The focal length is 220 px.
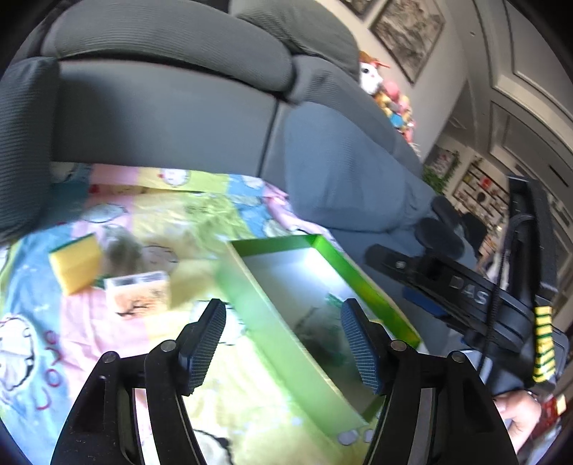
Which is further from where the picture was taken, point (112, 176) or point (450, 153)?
point (450, 153)

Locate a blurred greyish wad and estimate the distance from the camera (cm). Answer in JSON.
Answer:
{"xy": [124, 250], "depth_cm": 21.3}

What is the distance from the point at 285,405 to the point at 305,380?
0.05 meters

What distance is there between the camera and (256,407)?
7.29 inches

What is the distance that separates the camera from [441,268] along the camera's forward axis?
0.09 metres

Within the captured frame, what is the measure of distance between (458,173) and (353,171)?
4112 mm

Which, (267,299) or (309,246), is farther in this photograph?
(309,246)

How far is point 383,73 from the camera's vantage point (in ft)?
2.68

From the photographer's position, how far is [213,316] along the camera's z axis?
0.10 meters

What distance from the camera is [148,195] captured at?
0.43 m

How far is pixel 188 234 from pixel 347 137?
48.0 centimetres

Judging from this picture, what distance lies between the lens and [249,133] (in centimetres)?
55.2

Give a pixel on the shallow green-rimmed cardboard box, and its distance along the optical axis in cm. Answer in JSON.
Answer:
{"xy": [283, 339], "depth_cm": 20.7}

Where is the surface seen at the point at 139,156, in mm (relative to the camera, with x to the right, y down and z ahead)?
(-331, -201, 398)

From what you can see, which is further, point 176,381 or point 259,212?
point 259,212

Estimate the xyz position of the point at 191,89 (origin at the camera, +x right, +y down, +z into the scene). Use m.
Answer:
(-0.220, -0.370, 0.396)

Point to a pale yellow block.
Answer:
(77, 264)

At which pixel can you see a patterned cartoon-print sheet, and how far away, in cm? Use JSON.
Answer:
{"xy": [107, 336], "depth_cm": 17.0}

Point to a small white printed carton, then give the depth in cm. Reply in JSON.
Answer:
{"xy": [138, 291], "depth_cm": 19.1}

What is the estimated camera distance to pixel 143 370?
0.06 meters

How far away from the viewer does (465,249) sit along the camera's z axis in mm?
1080

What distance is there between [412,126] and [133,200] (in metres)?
1.58
